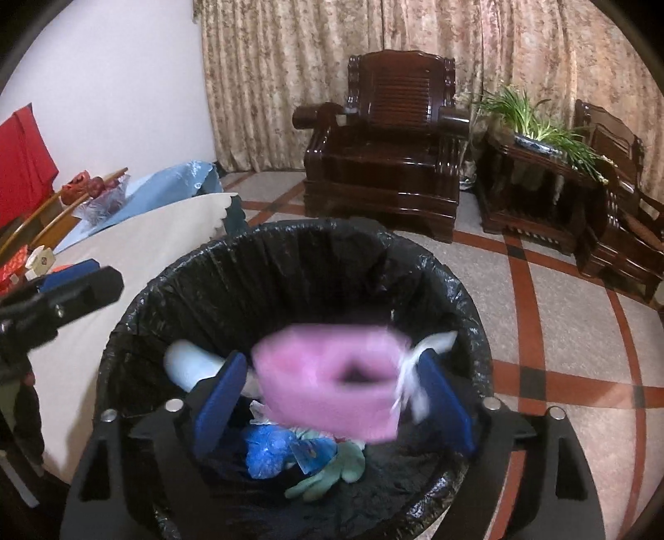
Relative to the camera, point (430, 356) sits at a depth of 104 mm.
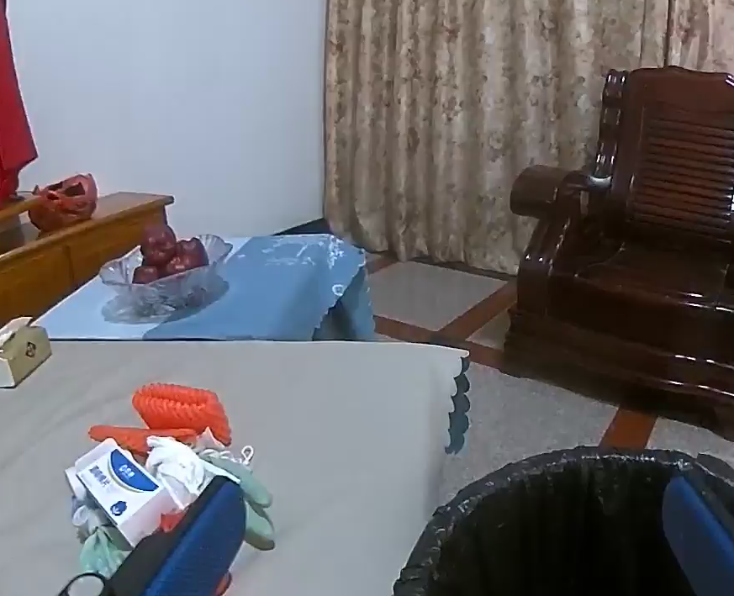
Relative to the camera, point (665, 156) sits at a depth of 1585 mm.
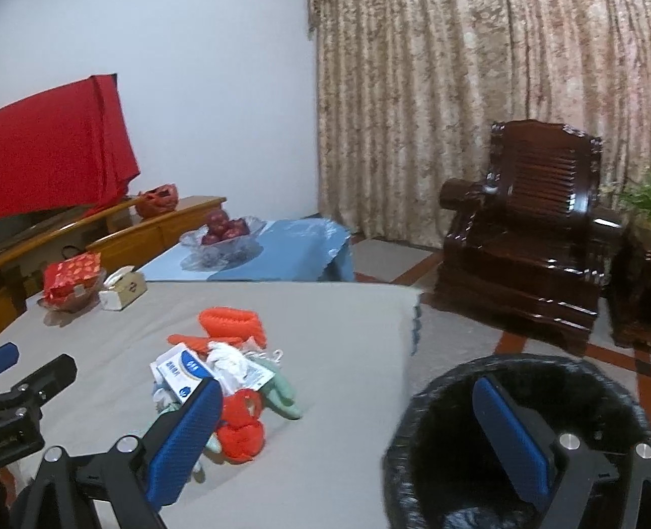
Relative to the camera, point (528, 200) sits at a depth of 1475 mm.
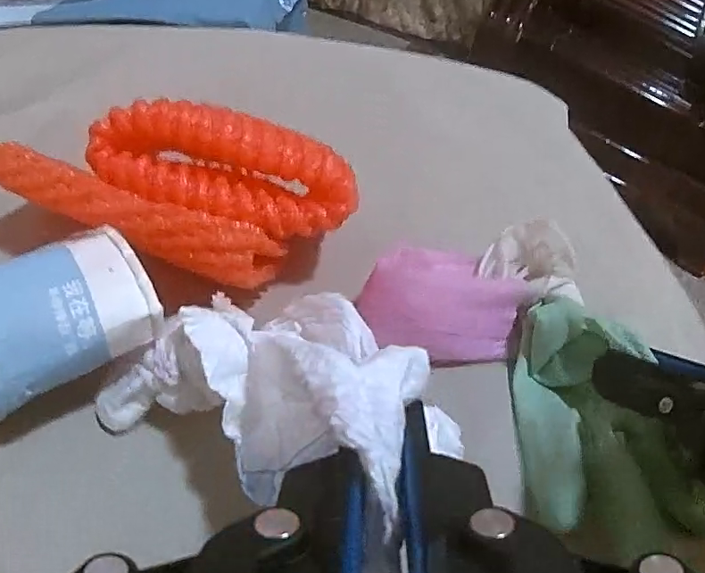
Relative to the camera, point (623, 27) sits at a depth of 1443 mm.
